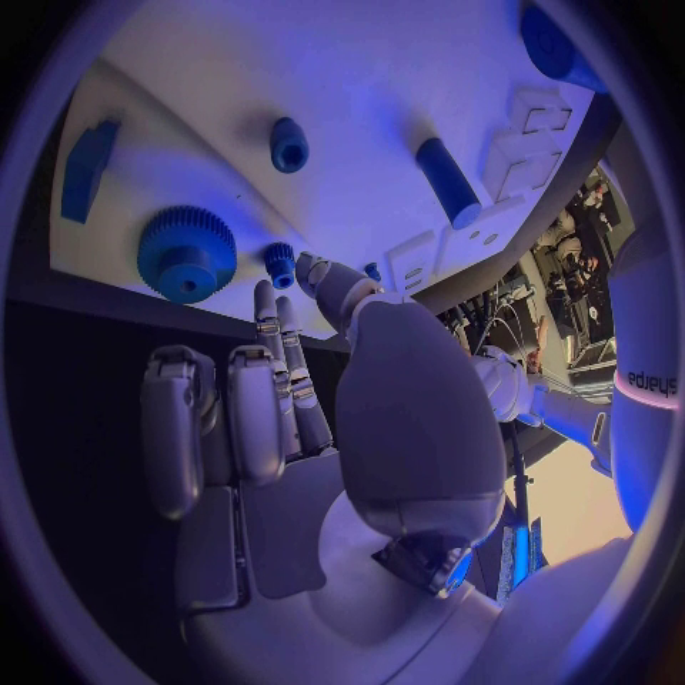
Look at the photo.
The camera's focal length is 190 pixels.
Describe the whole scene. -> A grey and white robotic hand is held near a white work surface with blue gears, cylinders and other blue parts on it. Another white robot arm is visible on the right, with cluttered equipment in the background. The scene is lit with a bluish-purple light and framed by a dark round lens edge.
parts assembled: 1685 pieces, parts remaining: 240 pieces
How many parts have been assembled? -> 1685 pieces
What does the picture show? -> A robotic hand reaches toward blue gears and other blue parts on a white surface, seen through a fisheye lens.
depth of the small blue peg at 278,261 relative to the blue gear at 187,253, how much more
Give it in centimetres. No need to be exact. -> 5cm
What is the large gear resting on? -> The large gear is resting on a white tabletop.
